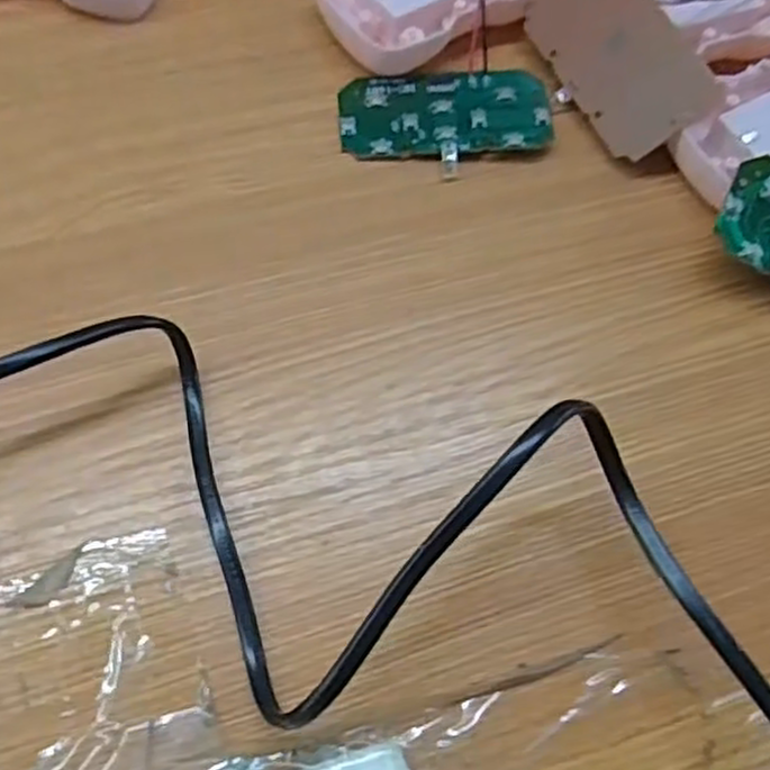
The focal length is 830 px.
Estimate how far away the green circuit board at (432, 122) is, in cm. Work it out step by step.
Opposite edges: (338, 131), (553, 115)
Physical size ≈ 7.6 cm
Size in pixels = √((553 - 338)² + (131 - 115)²) = 216 px
Depth = focal length × physical size / size in pixels = 830 × 7.6 / 216 = 29.2 cm
